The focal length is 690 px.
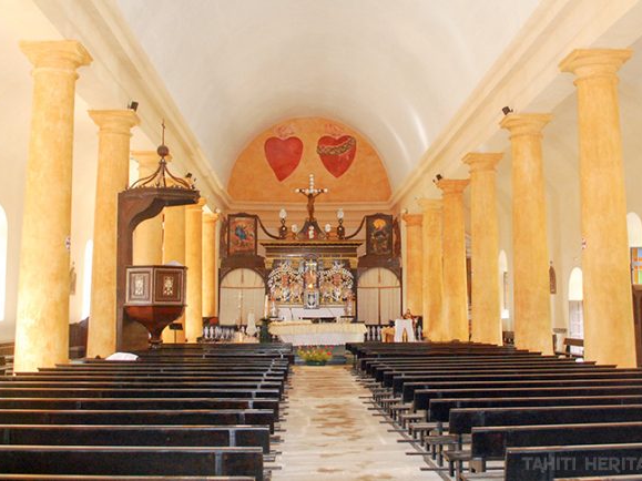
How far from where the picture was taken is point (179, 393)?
19.4 ft

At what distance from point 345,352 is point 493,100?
30.3 ft

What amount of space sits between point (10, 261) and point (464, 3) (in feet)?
39.7

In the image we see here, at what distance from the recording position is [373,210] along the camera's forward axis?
31.6 metres

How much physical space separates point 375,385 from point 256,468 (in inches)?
338

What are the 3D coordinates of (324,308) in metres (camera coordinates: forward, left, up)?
(27.96, -0.13, -2.78)

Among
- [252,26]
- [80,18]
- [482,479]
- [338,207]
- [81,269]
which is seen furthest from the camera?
[338,207]

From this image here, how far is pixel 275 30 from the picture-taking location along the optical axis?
19.3m

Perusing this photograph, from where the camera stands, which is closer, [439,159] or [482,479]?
[482,479]

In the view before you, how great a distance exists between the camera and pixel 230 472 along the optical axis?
3.35m

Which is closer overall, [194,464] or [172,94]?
[194,464]

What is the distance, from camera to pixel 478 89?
1490 centimetres

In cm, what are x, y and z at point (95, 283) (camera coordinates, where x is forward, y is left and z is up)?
(1172, 387, -73)

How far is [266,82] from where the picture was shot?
23932mm

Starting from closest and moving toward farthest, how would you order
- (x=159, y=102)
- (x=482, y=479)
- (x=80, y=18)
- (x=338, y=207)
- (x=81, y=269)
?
(x=482, y=479) → (x=80, y=18) → (x=159, y=102) → (x=81, y=269) → (x=338, y=207)

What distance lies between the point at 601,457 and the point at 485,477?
1.82 meters

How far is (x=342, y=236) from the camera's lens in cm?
2953

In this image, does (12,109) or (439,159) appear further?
(439,159)

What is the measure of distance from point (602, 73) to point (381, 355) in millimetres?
5579

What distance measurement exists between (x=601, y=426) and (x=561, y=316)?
18359mm

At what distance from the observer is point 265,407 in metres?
5.33

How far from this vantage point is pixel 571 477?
3652mm

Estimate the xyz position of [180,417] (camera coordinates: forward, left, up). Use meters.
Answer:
(4.61, 0.95, -1.19)
